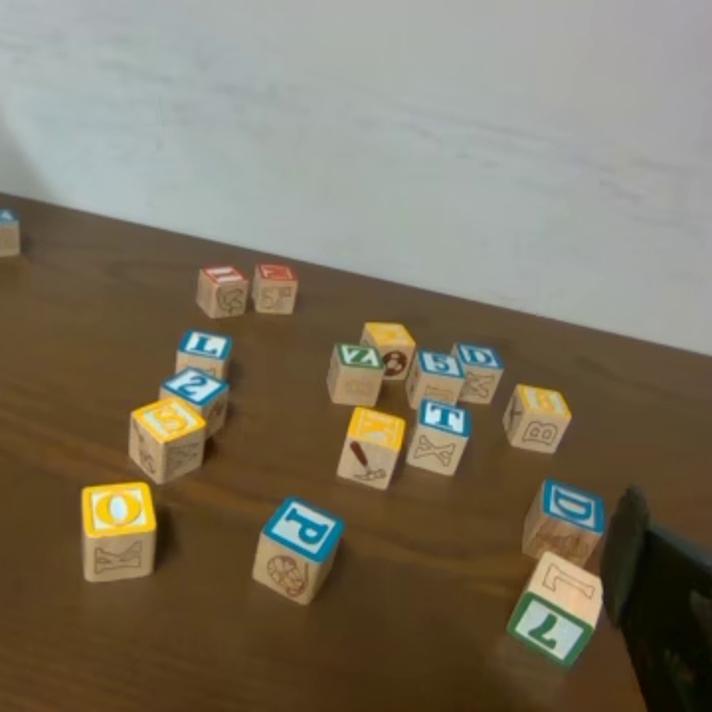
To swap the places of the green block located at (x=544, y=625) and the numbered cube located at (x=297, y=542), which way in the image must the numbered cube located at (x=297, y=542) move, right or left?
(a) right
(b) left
a
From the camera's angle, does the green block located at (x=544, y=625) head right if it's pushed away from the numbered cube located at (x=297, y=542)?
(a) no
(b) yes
b
